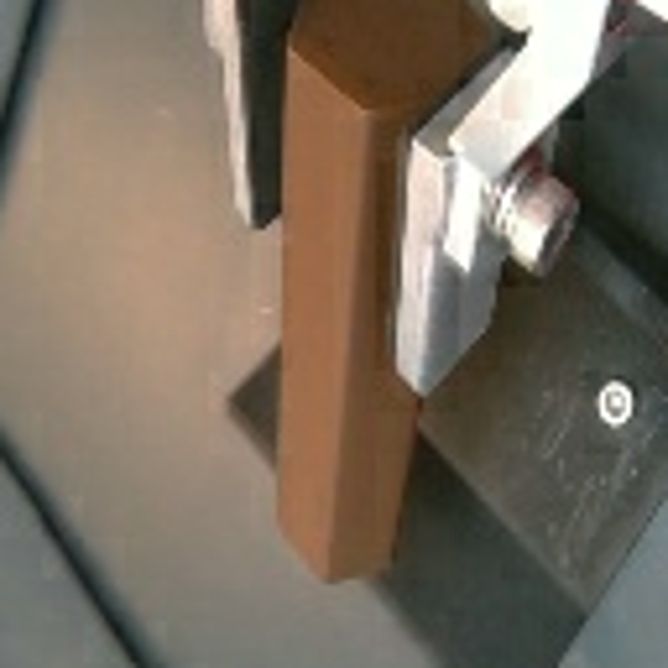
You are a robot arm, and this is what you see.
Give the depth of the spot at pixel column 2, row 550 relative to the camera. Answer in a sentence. From the viewpoint of this photo, the spot at pixel column 2, row 550 is 36.8 cm away.
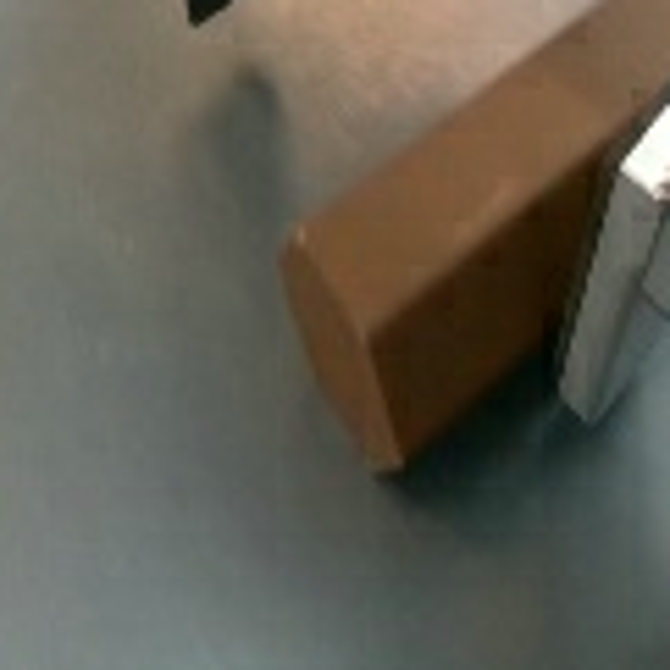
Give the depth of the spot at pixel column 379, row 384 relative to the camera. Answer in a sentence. From the viewpoint of this photo, the spot at pixel column 379, row 384 is 12.0 cm away.
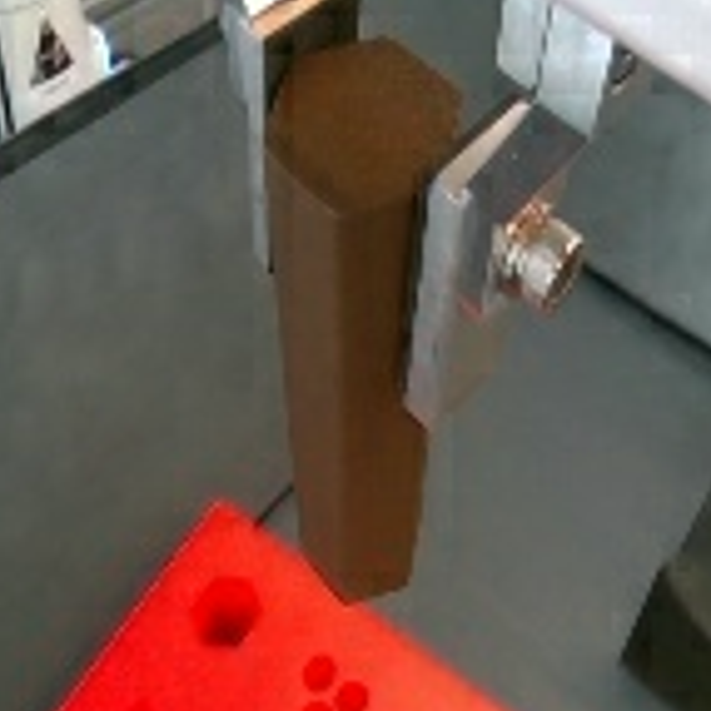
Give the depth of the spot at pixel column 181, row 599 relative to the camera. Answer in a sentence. From the viewpoint of this photo, the spot at pixel column 181, row 599 is 41.0 cm away.
